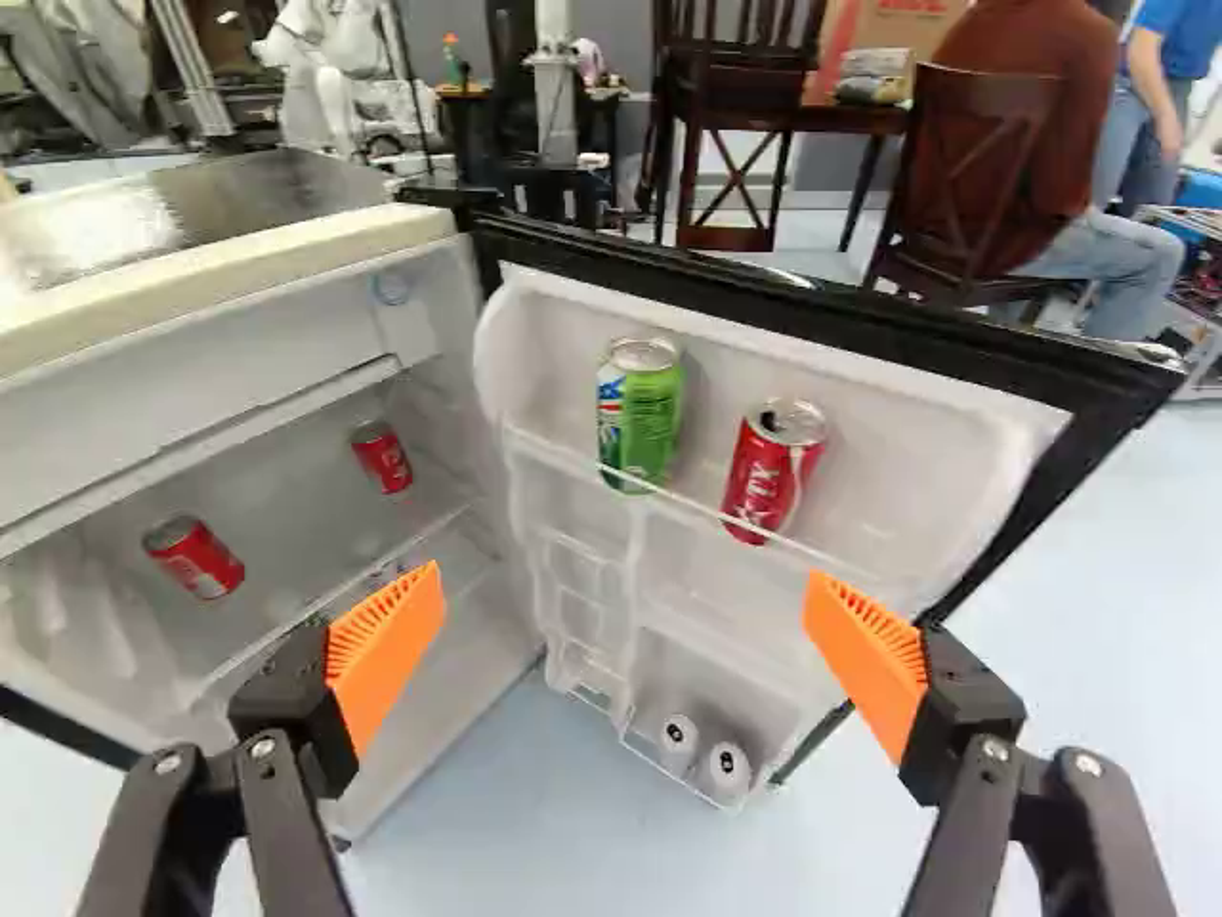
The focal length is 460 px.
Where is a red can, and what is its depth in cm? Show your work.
Pixel: (375, 440)
Edge pixels: (365, 423), (398, 489)
Size in the image = √((398 - 365)² + (489 - 423)²) = 74 px
True size ≈ 10.5 cm
Depth = focal length × true size / size in the image = 460 × 10.5 / 74 = 65.3 cm
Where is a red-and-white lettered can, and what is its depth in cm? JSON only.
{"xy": [783, 434], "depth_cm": 28.7}
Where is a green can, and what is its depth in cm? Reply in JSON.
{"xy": [638, 371], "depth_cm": 31.0}
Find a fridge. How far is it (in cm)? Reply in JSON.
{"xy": [260, 285], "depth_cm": 30.0}
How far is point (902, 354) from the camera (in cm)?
24.7
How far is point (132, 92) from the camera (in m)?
4.272
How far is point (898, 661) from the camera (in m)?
0.128
